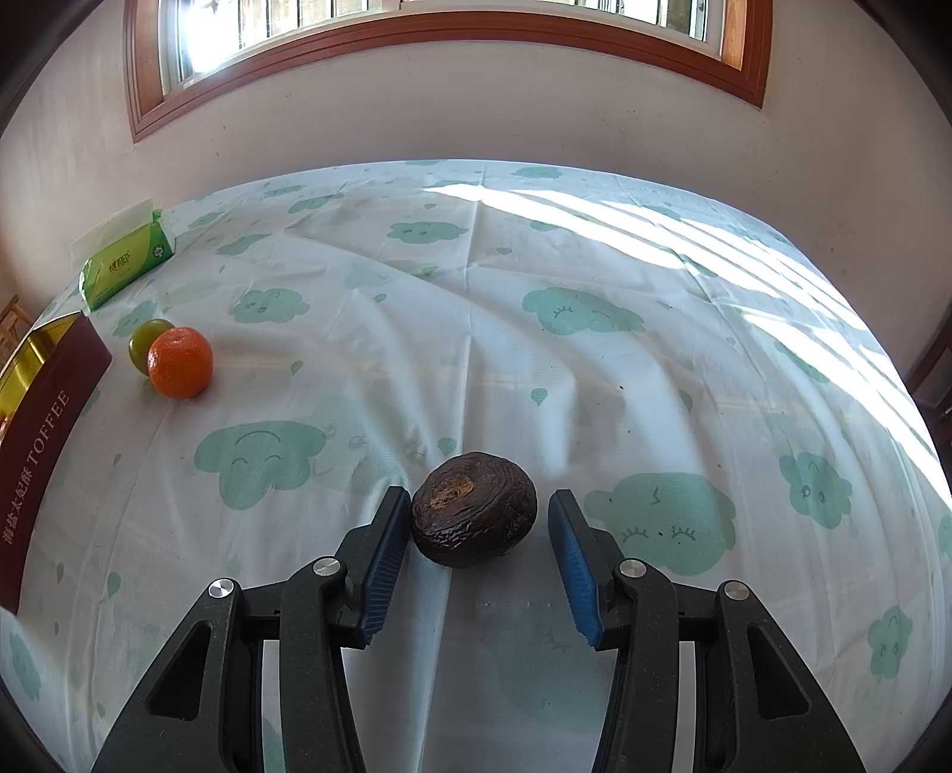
Operator: Tapping the brown fruit at <473, 509> on its left side as the camera sees it: will that move the brown fruit at <473, 509> away from the orange at <180, 363>?
A. yes
B. no
Robot: A
Operator: If the photo were flipped vertically, which side would the orange at <180, 363> be on, left or right?
A. right
B. left
Robot: B
Operator: Were the photo printed and hung upside down on a wall, which of the orange at <180, 363> or the brown fruit at <473, 509> would be seen nearer the ceiling?
A. the brown fruit
B. the orange
Robot: A
